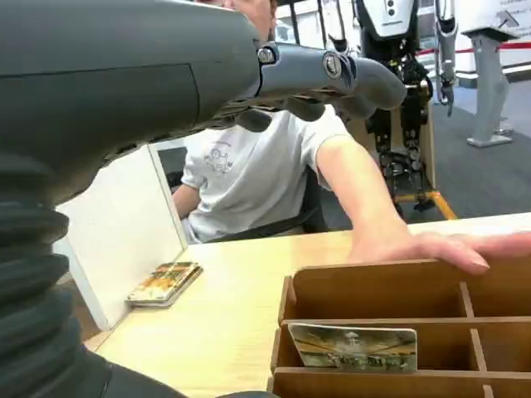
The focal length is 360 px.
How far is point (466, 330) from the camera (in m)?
0.17
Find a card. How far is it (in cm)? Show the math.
Pixel: (353, 347)
Edge pixels: (295, 345), (417, 352)
Size in the image = sqrt((417 - 295)^2 + (352 - 345)^2) = 122 px
Actual size: about 5.2 cm
Depth = focal length * actual size / size in the image = 360 * 5.2 / 122 = 15.3 cm
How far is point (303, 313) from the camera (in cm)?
21.8
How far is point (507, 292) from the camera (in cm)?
18.8
